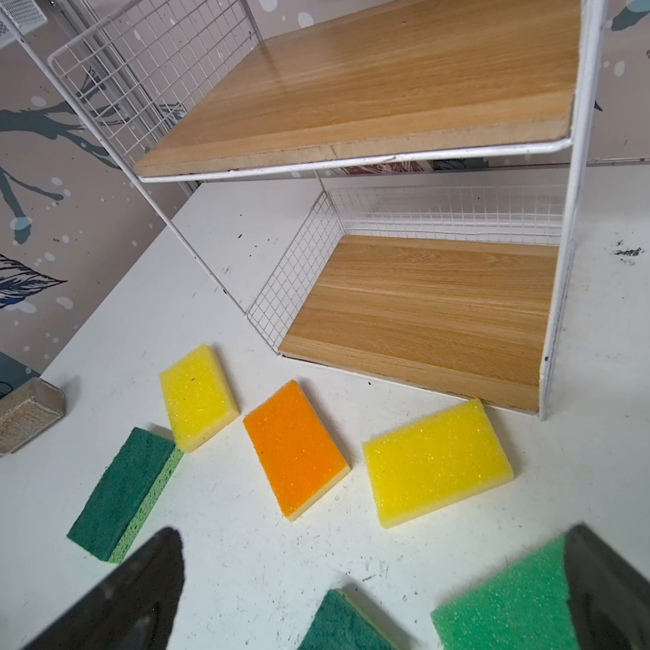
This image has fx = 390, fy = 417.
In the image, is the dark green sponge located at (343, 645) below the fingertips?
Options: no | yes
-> yes
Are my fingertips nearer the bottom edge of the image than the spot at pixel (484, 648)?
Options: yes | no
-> no
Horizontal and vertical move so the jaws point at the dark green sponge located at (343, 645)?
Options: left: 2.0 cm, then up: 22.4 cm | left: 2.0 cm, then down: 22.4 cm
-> left: 2.0 cm, then down: 22.4 cm
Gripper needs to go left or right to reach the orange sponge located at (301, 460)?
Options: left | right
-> left
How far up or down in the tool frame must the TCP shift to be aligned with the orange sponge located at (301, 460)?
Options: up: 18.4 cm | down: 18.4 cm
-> down: 18.4 cm
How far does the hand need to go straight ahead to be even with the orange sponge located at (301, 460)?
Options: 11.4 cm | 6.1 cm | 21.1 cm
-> 21.1 cm
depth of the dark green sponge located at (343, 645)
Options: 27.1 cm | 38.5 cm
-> 27.1 cm
